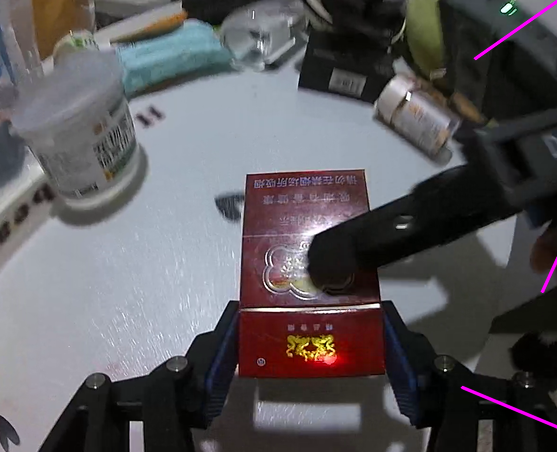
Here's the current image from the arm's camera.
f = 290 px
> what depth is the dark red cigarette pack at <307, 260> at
Approx. 11.0 centimeters
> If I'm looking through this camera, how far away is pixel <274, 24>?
Approx. 28.0 centimeters
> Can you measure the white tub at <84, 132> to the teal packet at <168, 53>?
Approx. 15.6 centimeters
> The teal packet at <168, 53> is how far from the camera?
Approx. 23.8 centimeters
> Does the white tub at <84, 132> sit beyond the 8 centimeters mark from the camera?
Yes
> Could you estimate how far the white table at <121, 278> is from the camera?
Approx. 16.0 centimeters
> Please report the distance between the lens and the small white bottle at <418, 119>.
Approx. 23.0 centimeters
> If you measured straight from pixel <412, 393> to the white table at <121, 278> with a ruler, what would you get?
Approx. 16.6 centimeters
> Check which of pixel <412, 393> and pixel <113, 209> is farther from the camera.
Pixel <113, 209>
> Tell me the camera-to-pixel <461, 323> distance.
Approx. 16.5 centimeters
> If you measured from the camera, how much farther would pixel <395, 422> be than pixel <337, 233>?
Approx. 3.3 centimeters
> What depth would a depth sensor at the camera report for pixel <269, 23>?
Approx. 27.7 centimeters
